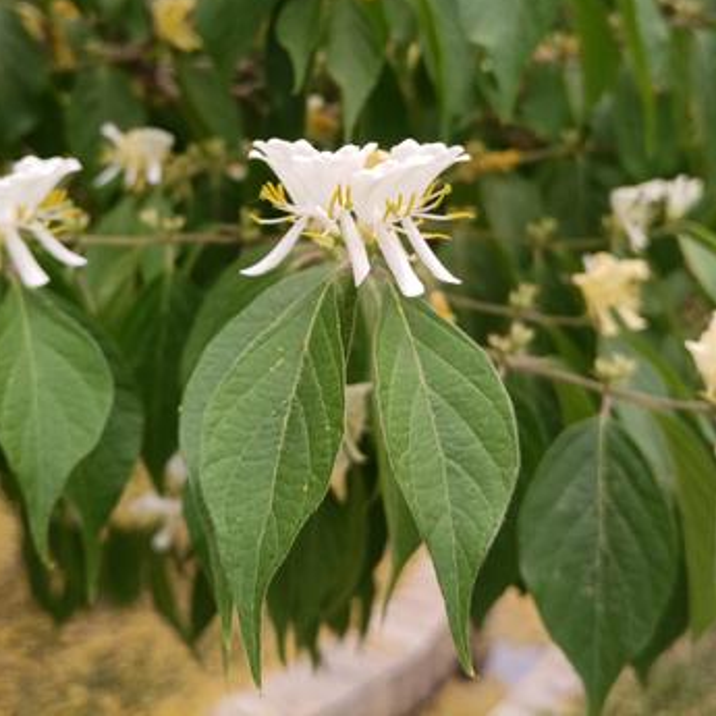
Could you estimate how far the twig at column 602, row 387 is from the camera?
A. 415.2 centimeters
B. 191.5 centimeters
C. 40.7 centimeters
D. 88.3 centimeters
C
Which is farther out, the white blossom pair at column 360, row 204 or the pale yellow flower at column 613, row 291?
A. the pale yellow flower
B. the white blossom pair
A
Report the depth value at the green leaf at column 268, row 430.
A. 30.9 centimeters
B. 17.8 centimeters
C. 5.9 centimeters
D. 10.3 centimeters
A
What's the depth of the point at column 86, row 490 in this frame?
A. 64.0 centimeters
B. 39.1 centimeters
B
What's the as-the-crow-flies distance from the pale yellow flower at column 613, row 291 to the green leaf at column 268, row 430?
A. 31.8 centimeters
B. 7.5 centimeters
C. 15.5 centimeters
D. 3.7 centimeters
C
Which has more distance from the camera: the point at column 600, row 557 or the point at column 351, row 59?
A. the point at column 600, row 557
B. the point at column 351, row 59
B
